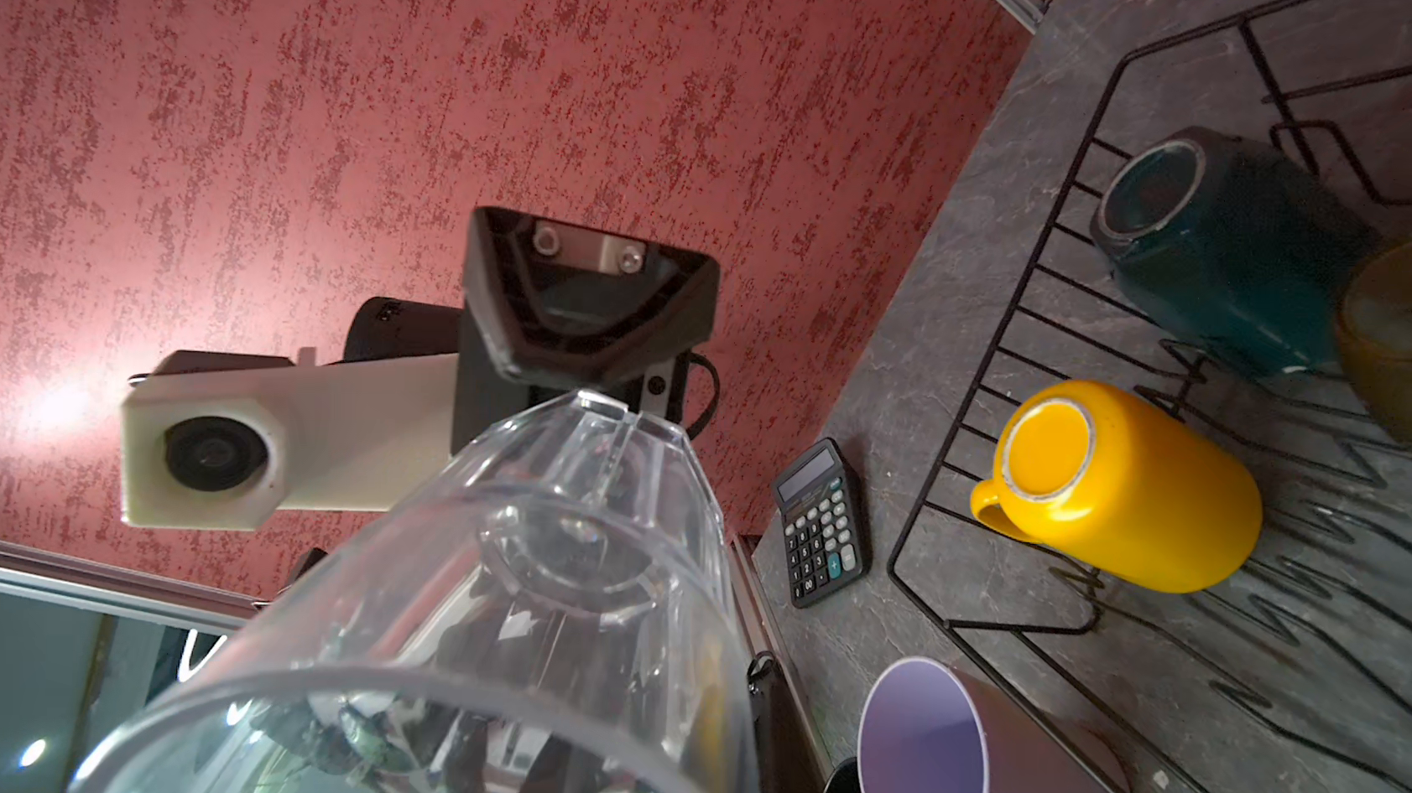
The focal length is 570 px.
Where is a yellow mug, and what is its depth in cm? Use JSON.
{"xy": [1110, 484], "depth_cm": 25.0}
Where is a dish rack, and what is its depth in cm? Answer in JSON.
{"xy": [1362, 645], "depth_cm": 25.0}
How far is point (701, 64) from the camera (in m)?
0.61
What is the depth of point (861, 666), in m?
0.52
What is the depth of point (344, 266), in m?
0.60
